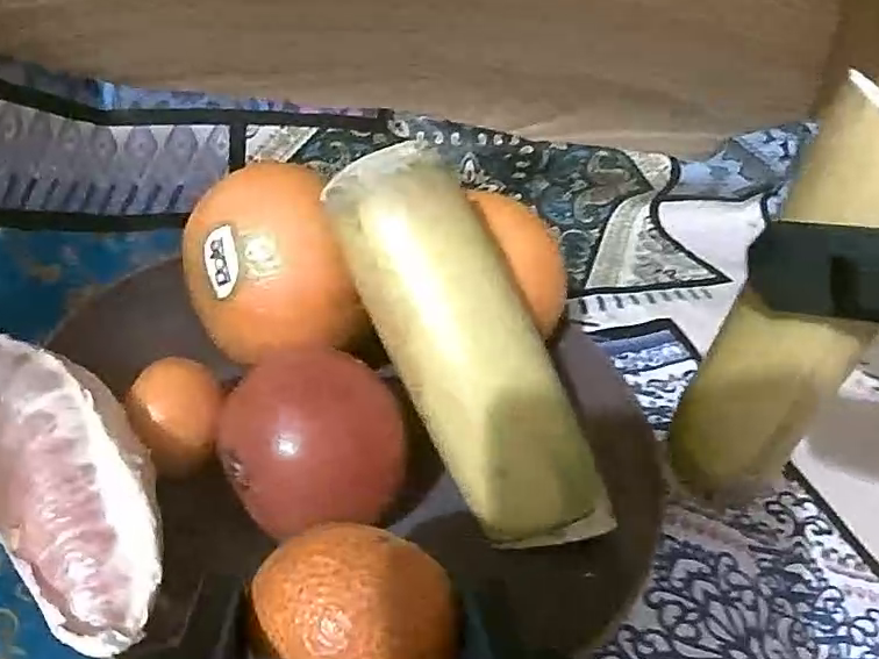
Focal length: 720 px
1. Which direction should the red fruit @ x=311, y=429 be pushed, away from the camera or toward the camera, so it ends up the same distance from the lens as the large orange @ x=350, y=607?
Toward the camera
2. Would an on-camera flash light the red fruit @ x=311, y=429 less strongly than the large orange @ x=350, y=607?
Yes
